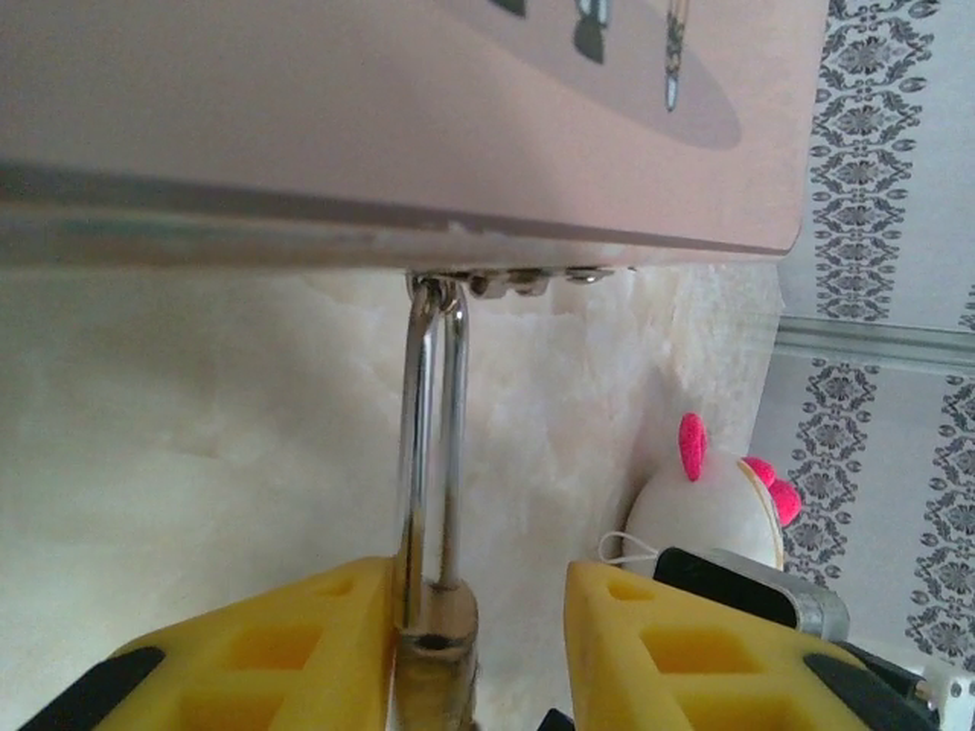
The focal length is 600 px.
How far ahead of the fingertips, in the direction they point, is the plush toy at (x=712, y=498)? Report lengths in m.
0.181 metres
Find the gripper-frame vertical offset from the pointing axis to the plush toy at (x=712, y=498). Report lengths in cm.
12.4 centimetres down
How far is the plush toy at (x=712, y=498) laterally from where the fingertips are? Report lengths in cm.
12.0 centimetres right
